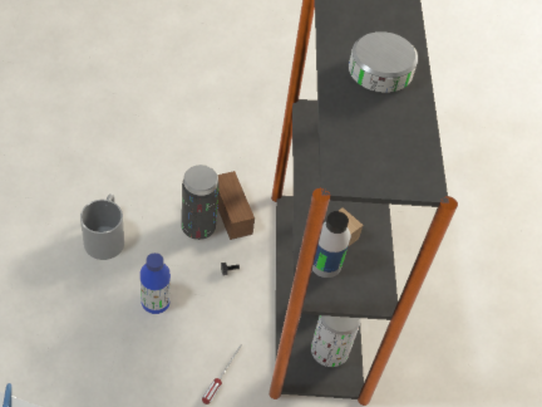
Input: The bottle at column 331, row 245 closer than the spot at column 316, row 362?
Output: yes
Input: From this vantage point, how far off is the spot at column 358, row 241? Roughly is fine. Say it as you would aloud.
Output: four feet
Input: What depth would a depth sensor at the camera report for the can at column 334, row 339? Roughly is fine. Say it as you would aloud.
Output: five feet
Input: What depth does the camera see the block at column 235, row 206 at? Roughly is fine. Say it as you would aloud.
Output: five feet
Input: How far from the bottle at column 331, row 245 is the spot at column 398, row 57? Roughly is fine. Say it as you would aloud.
Output: one foot
